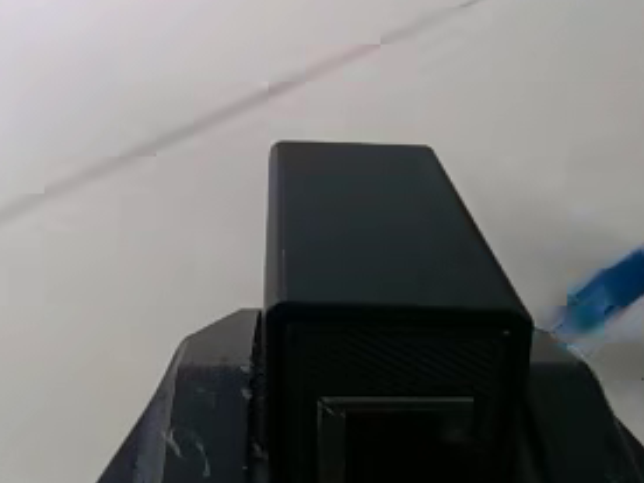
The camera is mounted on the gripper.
### From the viewpoint of this shot, is the small black box seen at <383, 411> under 3 cm away?
no

### Estimate how far from the lens pixel <432, 320> is.
about 6.9 cm

### Work out how far pixel <369, 267> is from the camera's viewpoint.
about 7.5 cm

### Going by depth from the camera, is pixel <491, 351> the nearer one relative to pixel <360, 192>?
yes

### What's the camera depth reading for pixel <355, 229>?
about 8.3 cm

### which is nearer, pixel <614, 285> or pixel <465, 302>
pixel <465, 302>

### How far from pixel <360, 192> is the small black box seen at <383, 411>?
about 2.8 cm

### Please determine how far apart pixel <491, 351> and pixel <614, 285> are.
about 17.2 cm

